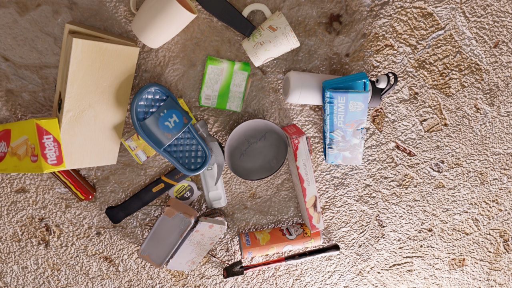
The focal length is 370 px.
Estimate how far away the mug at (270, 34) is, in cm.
73.6
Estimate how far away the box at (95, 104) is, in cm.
69.9
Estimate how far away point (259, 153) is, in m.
0.805
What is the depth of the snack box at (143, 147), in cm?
76.0
